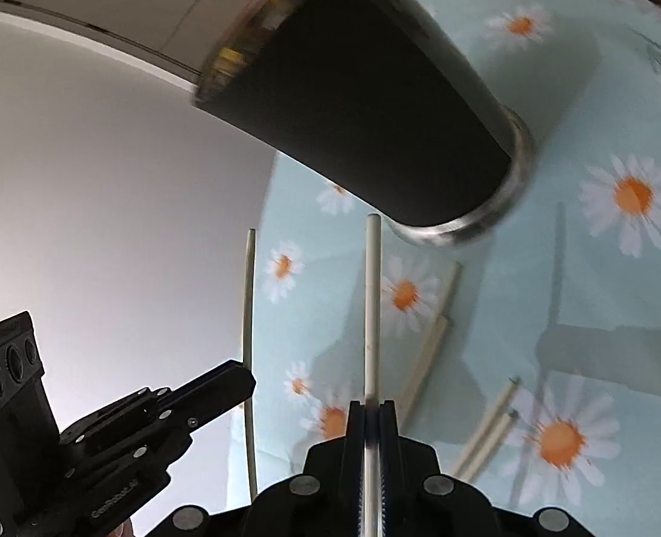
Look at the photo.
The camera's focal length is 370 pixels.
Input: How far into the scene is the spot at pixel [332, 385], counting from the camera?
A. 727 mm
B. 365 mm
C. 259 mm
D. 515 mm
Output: C.
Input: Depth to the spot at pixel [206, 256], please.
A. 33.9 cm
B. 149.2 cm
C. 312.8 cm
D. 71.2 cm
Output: B.
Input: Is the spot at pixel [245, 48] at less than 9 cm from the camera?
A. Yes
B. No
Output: B.
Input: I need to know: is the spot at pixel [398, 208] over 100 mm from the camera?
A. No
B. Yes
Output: B.
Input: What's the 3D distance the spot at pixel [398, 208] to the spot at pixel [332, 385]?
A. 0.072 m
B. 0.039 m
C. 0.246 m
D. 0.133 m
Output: D.
